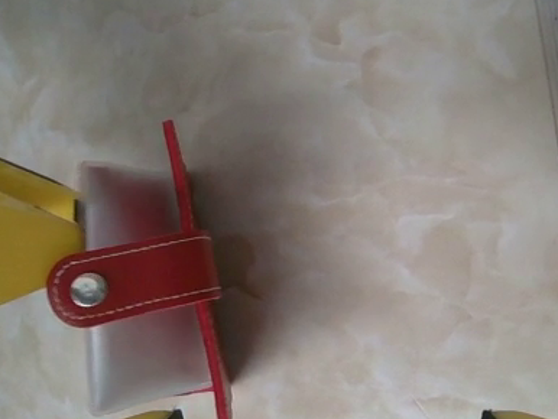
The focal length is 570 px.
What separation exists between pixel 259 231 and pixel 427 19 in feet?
0.36

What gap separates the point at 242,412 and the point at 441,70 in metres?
0.17

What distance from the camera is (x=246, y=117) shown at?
0.25 m

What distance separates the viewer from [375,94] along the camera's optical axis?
21.0 cm

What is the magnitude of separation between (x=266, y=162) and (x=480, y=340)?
113mm

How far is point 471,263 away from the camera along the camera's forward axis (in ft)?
0.61

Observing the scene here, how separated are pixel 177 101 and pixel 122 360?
0.13 m

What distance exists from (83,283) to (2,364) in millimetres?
275

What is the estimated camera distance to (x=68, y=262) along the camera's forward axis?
0.16 metres

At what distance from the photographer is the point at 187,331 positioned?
0.678ft

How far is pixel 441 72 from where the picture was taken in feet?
0.63

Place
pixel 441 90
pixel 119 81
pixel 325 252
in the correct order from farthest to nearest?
1. pixel 119 81
2. pixel 325 252
3. pixel 441 90

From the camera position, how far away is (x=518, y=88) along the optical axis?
17.6cm

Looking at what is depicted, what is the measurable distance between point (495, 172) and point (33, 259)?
14.3 centimetres

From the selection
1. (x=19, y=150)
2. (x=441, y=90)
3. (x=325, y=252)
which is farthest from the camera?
(x=19, y=150)

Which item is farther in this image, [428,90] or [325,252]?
[325,252]

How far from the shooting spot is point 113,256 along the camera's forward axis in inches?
6.56

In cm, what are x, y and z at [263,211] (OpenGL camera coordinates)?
(-0.6, -0.1, -24.5)

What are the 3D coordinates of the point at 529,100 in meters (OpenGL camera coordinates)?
(0.079, 0.034, -0.173)

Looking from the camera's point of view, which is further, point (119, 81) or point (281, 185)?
point (119, 81)

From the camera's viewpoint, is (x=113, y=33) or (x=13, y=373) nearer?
(x=113, y=33)

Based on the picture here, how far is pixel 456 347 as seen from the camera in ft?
0.62

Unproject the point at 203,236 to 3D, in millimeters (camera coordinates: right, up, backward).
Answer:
(-23, -8, -179)
